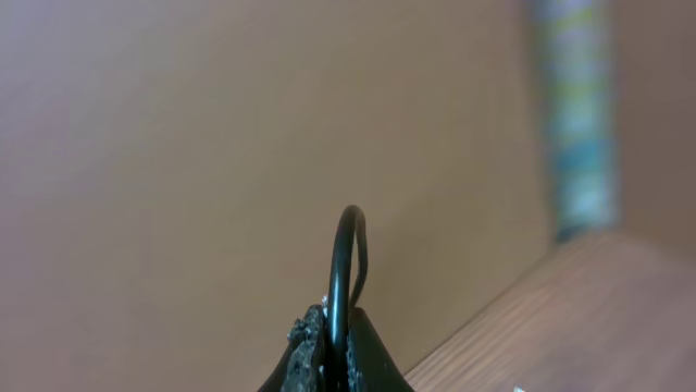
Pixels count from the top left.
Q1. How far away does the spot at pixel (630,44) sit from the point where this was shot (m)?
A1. 0.343

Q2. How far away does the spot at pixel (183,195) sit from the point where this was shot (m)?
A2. 0.266

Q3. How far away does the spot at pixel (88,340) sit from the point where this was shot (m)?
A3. 0.275

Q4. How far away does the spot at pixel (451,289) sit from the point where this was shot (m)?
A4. 0.431

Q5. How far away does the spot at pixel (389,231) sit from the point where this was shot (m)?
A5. 0.362

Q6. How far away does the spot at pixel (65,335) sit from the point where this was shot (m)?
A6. 0.267

